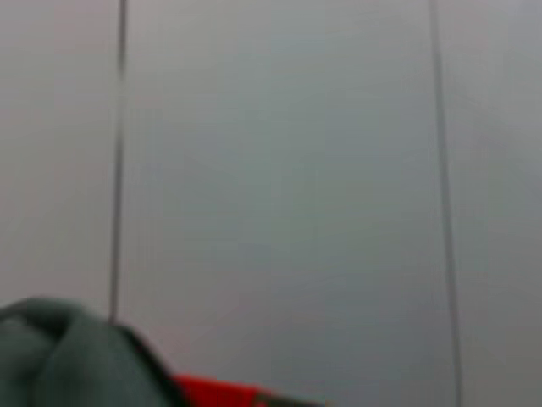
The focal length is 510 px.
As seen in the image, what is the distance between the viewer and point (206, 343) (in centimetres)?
42.8

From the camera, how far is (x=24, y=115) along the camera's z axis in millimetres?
390

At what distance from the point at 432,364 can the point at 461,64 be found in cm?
39.0

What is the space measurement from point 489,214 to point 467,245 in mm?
67

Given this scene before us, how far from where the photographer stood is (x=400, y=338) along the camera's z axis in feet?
1.77

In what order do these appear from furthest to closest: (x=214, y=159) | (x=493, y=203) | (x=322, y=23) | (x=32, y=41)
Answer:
(x=493, y=203) → (x=322, y=23) → (x=214, y=159) → (x=32, y=41)

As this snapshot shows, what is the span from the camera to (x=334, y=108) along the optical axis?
0.55m

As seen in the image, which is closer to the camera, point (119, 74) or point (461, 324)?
point (119, 74)

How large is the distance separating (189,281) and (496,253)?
41.4 cm

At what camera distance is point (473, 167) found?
66.1 centimetres

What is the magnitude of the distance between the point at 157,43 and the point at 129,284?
0.693 feet

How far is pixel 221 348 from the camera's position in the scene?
43.4cm

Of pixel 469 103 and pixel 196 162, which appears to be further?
pixel 469 103

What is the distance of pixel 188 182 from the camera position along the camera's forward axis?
0.45 m

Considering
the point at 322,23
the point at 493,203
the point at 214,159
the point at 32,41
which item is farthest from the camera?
the point at 493,203

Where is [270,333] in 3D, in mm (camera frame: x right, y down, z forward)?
(4, 114, 461)

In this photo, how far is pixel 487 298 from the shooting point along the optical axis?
62.1cm

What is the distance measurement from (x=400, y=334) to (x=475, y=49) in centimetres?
41.6

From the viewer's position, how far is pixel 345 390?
49.1 cm

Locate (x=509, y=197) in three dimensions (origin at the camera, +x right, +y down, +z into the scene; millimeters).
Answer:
(324, -12, 694)

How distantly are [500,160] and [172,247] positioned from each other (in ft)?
1.59

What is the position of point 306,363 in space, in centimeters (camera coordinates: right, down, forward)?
(3.8, 14.4, 47.5)

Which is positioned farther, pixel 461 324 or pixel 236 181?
pixel 461 324
